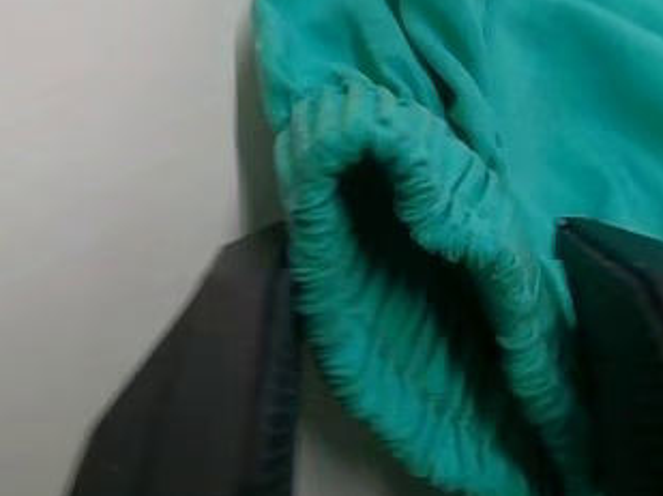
Q: Measure the straight-line distance from the spot at [286, 142] to the spot at [37, 177].
1: 13.0 centimeters 2: 3.2 centimeters 3: 26.2 centimeters 4: 6.5 centimeters
A: 2
Q: The spot at [434, 80] — depth?
1: 30.3 centimeters 2: 17.2 centimeters 3: 5.5 centimeters 4: 9.8 centimeters
A: 4
Q: Give me the range from the camera to the spot at [535, 340].
1: 4.3 centimeters 2: 1.2 centimeters 3: 2.2 centimeters 4: 8.2 centimeters
A: 4
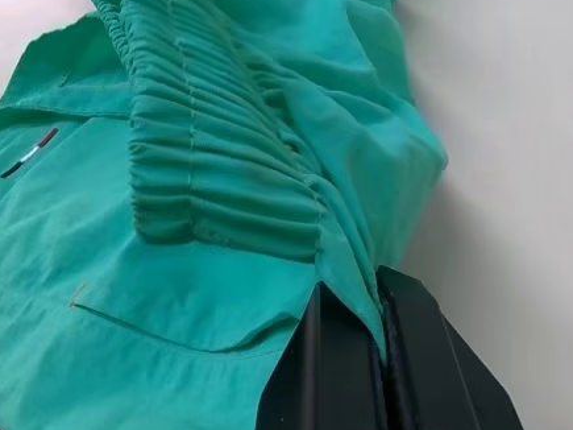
Q: Measure the straight-line distance from the spot at [182, 257] to the spot at [150, 172].
1: 2.0 centimeters 2: 4.0 centimeters
A: 1
Q: The spot at [133, 143] — depth?
1: 103.8 centimeters 2: 47.9 centimeters 3: 22.1 centimeters 4: 10.2 centimeters
A: 4
Q: Give me the range from the camera to the spot at [150, 172].
1: 17.5 centimeters 2: 10.3 centimeters
A: 2
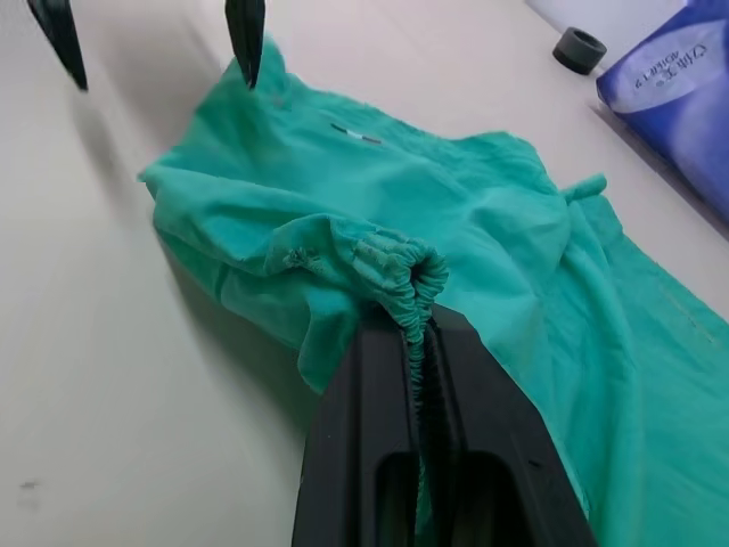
Q: Measure the straight-line distance from the spot at [666, 171] to the spot at [599, 145].
1: 2.4 centimeters 2: 18.6 centimeters 3: 4.8 centimeters 4: 9.5 centimeters
A: 4
Q: The spot at [607, 72] — depth?
1: 19.7 centimeters 2: 32.0 centimeters 3: 51.9 centimeters
A: 3
Q: Give me the range from the camera to the spot at [134, 267].
1: 31.2 centimeters 2: 11.1 centimeters 3: 18.6 centimeters 4: 6.6 centimeters
A: 3
